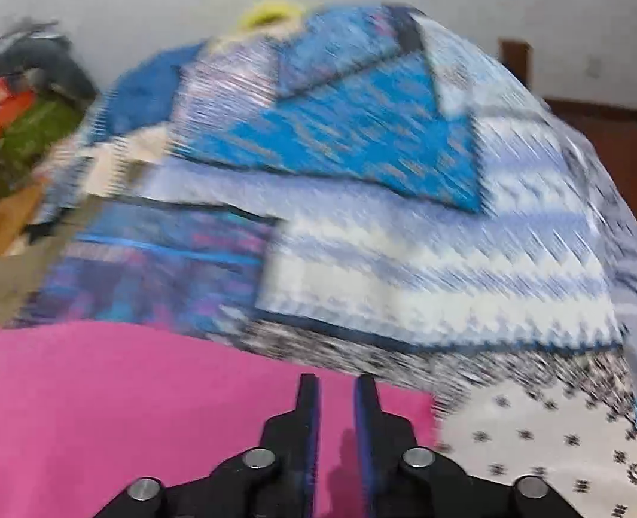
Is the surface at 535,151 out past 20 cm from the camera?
Yep
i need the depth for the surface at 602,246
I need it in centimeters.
Roughly 22.9 cm
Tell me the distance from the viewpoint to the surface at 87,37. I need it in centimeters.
Roughly 118.0 cm
